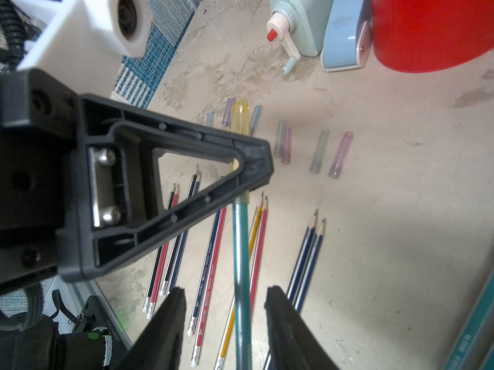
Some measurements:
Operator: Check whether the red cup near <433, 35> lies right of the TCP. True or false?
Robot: true
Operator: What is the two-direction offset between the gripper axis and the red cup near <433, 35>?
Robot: right: 6.9 inches, then up: 4.5 inches
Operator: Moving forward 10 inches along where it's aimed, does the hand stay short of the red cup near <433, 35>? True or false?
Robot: false
